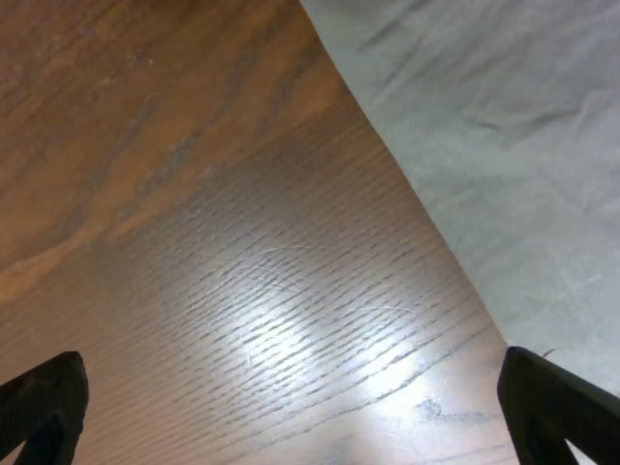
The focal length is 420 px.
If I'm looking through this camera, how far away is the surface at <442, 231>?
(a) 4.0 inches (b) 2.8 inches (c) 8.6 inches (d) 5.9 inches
c
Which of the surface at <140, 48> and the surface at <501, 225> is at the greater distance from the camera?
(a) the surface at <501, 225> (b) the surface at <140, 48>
a
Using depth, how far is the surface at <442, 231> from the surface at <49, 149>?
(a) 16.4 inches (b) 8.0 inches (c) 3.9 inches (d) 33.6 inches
b
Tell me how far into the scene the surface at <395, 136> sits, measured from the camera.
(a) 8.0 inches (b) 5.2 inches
a
